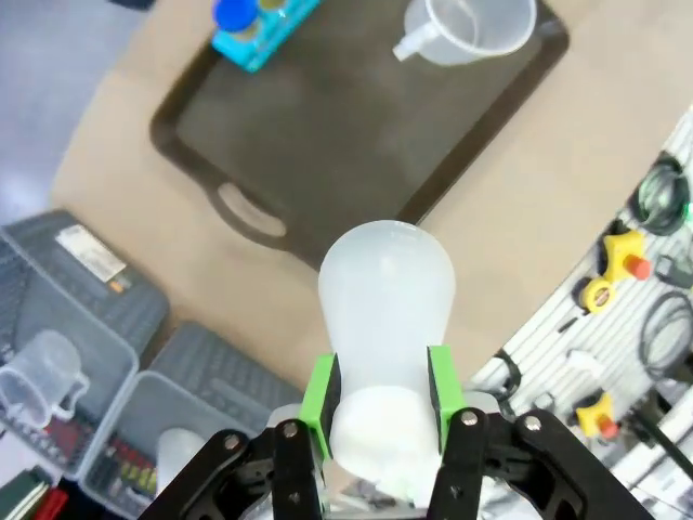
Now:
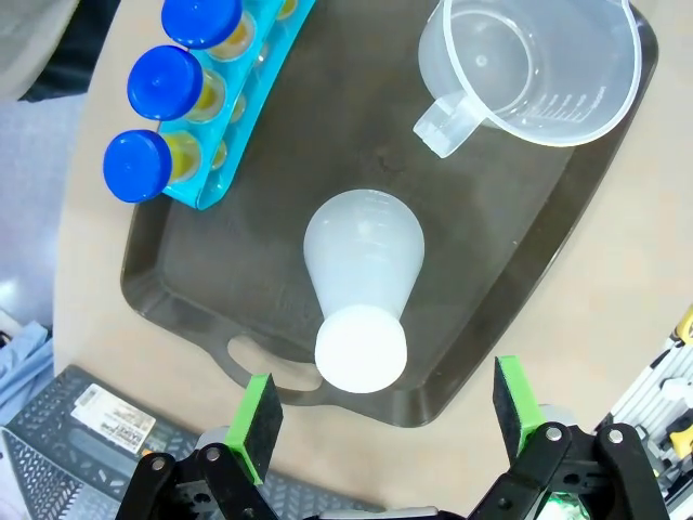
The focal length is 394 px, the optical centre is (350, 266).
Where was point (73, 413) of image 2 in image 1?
[57, 238]
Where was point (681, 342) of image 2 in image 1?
[587, 311]
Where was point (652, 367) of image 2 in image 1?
[559, 333]
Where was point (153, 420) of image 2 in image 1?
[123, 265]
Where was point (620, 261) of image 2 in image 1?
[528, 188]
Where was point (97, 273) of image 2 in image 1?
[123, 121]
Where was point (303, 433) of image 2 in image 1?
[255, 294]
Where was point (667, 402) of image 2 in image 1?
[575, 375]
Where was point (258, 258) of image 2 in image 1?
[262, 123]
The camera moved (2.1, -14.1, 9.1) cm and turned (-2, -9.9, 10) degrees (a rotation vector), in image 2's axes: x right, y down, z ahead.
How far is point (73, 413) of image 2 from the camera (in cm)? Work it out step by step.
In image 1: (57, 238)
Lens distortion: too large to triangulate
Depth ≈ 30.7 cm
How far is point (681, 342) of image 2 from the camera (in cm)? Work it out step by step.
In image 1: (587, 311)
Lens distortion: too large to triangulate
Depth ≈ 43.7 cm
